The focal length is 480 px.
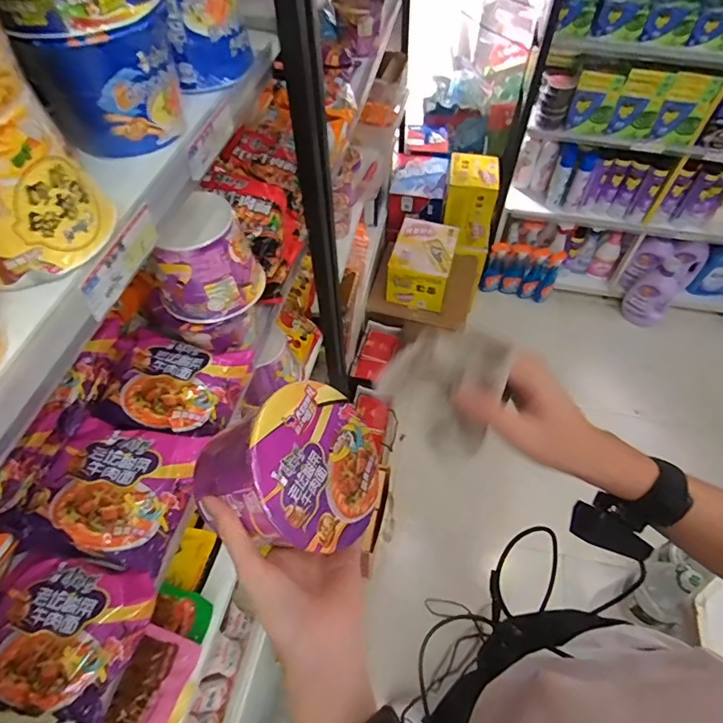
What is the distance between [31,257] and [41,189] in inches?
1.98

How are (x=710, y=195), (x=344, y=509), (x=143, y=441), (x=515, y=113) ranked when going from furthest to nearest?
(x=515, y=113)
(x=710, y=195)
(x=143, y=441)
(x=344, y=509)

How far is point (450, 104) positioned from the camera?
2078 millimetres

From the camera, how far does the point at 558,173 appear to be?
1788 millimetres

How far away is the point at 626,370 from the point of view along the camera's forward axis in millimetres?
1958

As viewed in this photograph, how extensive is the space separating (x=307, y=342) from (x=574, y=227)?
1.321 metres

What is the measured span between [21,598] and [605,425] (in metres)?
1.803

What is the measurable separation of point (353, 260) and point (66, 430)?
968mm

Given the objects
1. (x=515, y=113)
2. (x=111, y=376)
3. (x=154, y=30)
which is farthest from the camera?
(x=515, y=113)

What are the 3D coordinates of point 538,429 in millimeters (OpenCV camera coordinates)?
(131, 50, 344)

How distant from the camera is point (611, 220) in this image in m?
1.791

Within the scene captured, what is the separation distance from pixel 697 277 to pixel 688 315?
166 millimetres

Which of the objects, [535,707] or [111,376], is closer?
[535,707]

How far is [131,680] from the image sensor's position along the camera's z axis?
70.5cm

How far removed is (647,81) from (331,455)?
64.49 inches

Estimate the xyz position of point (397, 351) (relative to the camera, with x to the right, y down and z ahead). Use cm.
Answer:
(12.5, -3.3, 164.8)

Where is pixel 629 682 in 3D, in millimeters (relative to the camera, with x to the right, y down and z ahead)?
(206, 247, 347)

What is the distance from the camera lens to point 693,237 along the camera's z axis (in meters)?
1.728

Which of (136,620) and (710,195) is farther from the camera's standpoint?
(710,195)

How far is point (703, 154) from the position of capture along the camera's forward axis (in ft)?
4.926

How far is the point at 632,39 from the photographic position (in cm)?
139.5

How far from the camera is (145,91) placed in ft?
1.436

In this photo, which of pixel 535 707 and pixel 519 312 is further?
pixel 519 312
